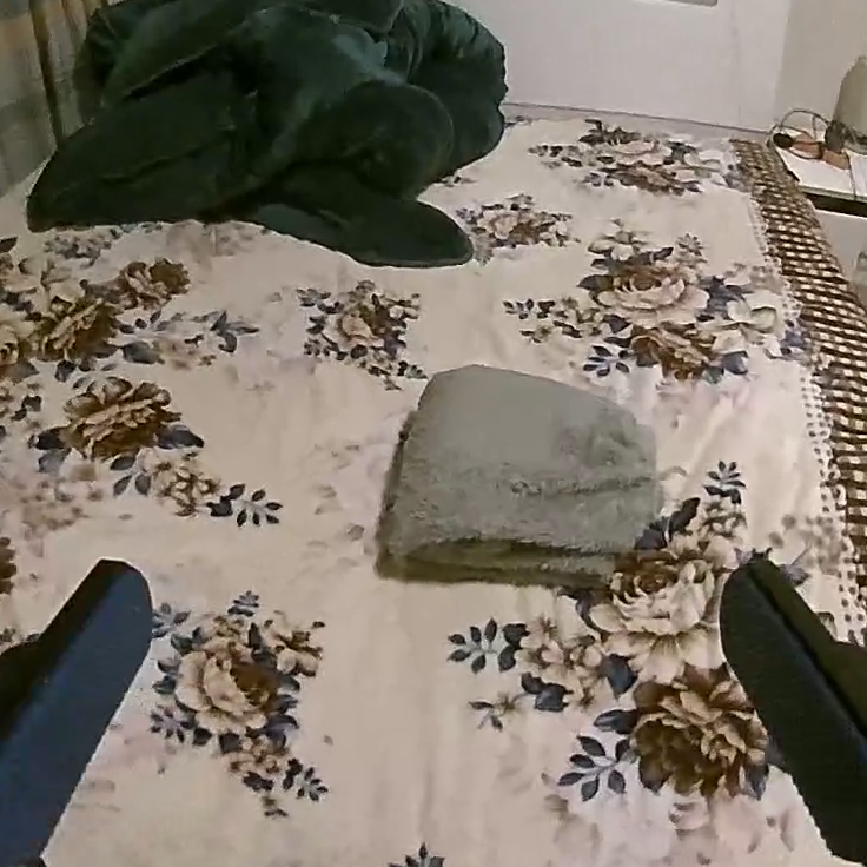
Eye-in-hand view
Distance of the grey fleecy pants located at (521, 483) from the lens?
It's about 77.9 centimeters away.
depth of the white headboard located at (613, 27)
Maybe 168.8 centimeters.
how wide would u say the grey fleecy pants located at (521, 483) is
31.7 centimeters wide.
Do you think the dark green crumpled quilt located at (272, 117) or the floral-print bedspread located at (214, 451) is closer to the camera?
The floral-print bedspread is nearer.
